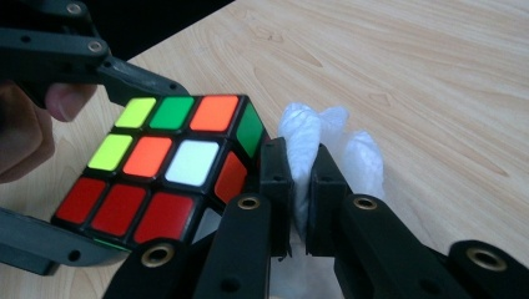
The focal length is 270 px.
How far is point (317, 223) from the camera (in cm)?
9.1
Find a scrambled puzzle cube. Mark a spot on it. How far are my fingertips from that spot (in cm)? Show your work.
Where the fingertips would meet: at (285, 165), depth ≈ 11.2 cm
Scrambled puzzle cube: at (174, 162), depth ≈ 7.0 cm
Ahead = object depth - fingertip depth = 7.0 - 11.2 = -4.2 cm
Right of the fingertips ≈ -3.2 cm
Down from the fingertips ≈ -0.3 cm
Distance = sqrt(ahead^2 + right^2 + down^2) = sqrt((-4.2)^2 + (-3.2)^2 + (-0.3)^2) = 5.3 cm
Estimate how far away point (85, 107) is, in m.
0.352
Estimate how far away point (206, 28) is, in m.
0.396
